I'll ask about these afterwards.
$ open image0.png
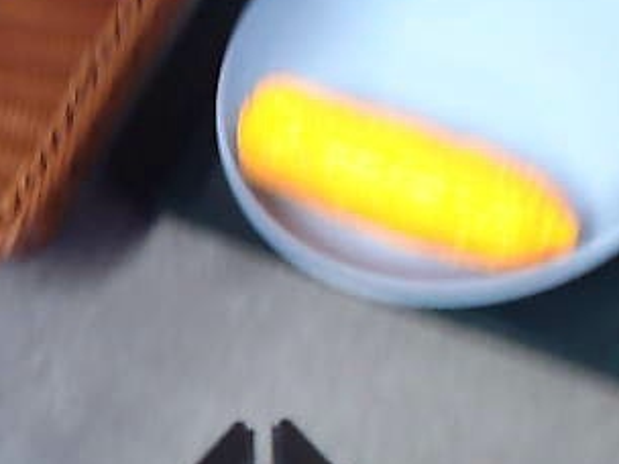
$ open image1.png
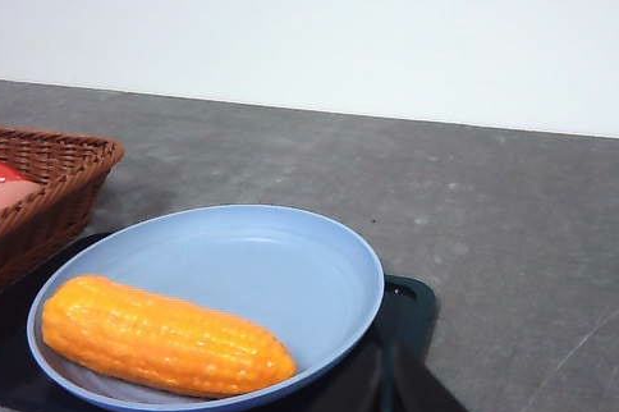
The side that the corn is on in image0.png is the right.
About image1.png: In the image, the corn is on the left.
